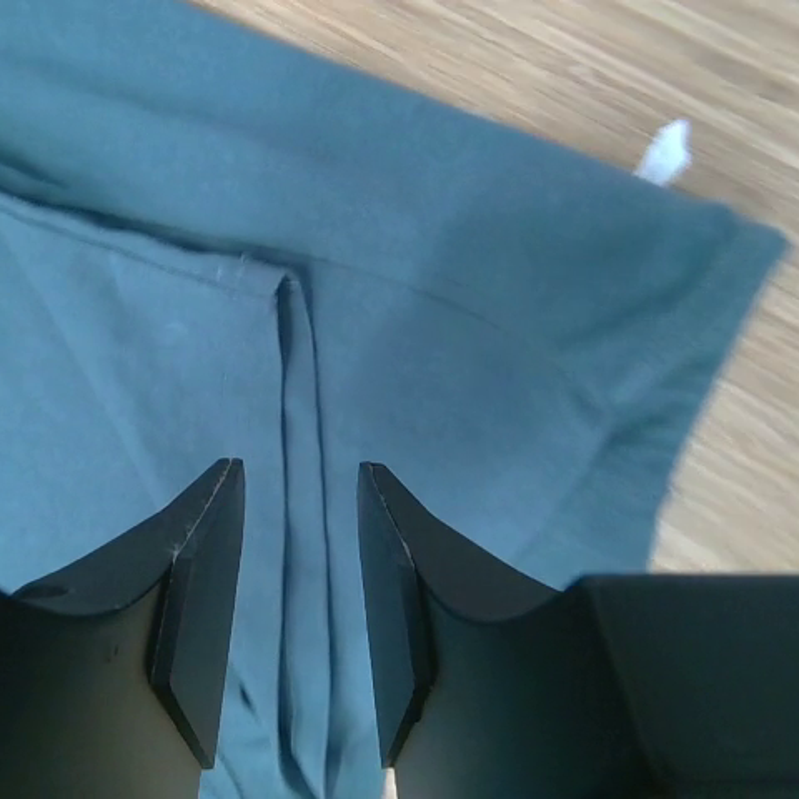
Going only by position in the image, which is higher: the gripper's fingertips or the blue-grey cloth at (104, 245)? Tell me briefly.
In the image, the blue-grey cloth at (104, 245) appears higher than the gripper's fingertips.

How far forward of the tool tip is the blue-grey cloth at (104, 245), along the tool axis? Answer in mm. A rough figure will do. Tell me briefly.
Something like 106 millimeters.

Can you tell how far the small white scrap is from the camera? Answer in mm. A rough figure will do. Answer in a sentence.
Its depth is about 180 millimeters.

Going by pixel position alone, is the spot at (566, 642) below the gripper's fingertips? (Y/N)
Y.

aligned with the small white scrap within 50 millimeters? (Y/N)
N

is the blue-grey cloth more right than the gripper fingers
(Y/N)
N

